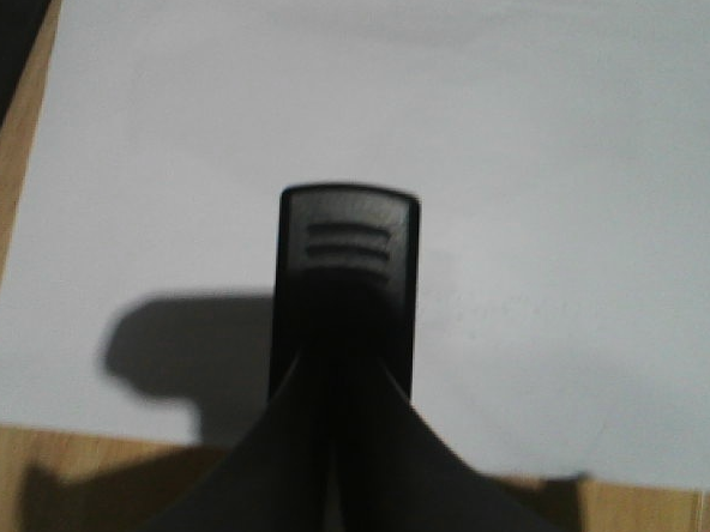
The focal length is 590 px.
1. Is pixel (128, 53) more distant from the camera than 100 mm?
Yes.
2. How far off is pixel (266, 366) from whoever took this picture, in mm? Leave out the unit.
197
3. How far is pixel (248, 175) from pixel (233, 41), in mm? Leave out the unit.
56
4. How far into the scene is pixel (233, 41), counting from the camera, in mm? Leave out the unit.
225
5. What's the camera's distance to pixel (517, 282), in mm? Leave out the unit.
204
